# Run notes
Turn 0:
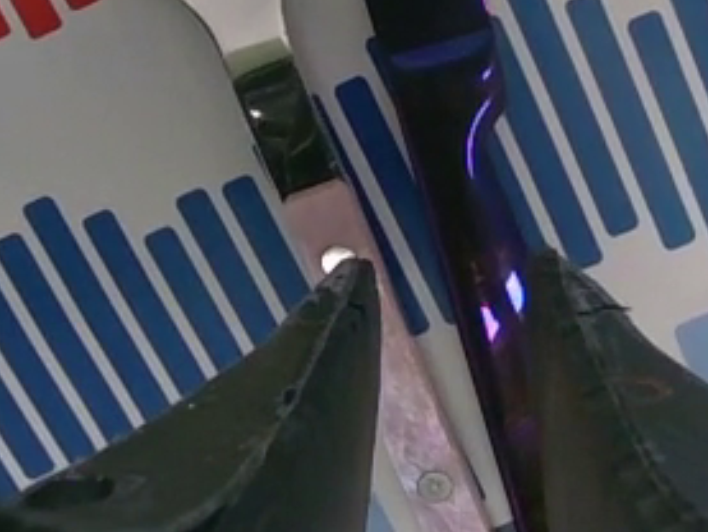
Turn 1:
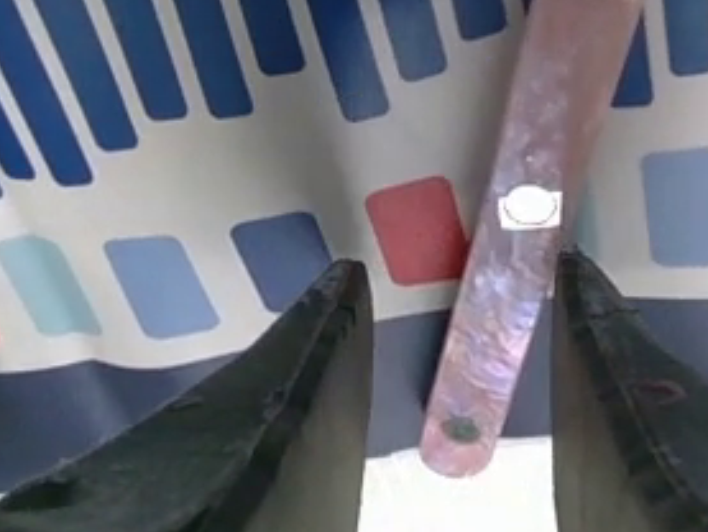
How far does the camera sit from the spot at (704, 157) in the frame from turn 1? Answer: 140 millimeters.
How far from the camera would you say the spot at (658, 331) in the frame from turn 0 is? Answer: 197 millimeters.
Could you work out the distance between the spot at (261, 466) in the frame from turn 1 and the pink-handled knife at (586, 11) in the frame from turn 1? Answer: 67 millimeters.
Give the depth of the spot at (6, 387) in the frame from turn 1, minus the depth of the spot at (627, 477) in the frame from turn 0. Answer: 106 millimeters.
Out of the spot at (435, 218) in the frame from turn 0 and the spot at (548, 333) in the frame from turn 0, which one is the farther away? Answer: The spot at (435, 218) in the frame from turn 0.
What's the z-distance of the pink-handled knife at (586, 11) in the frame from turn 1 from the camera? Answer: 121 millimeters.
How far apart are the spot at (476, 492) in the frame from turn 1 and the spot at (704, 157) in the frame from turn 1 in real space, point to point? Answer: 77 millimeters.
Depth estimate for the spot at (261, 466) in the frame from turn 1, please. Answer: 82 millimeters.
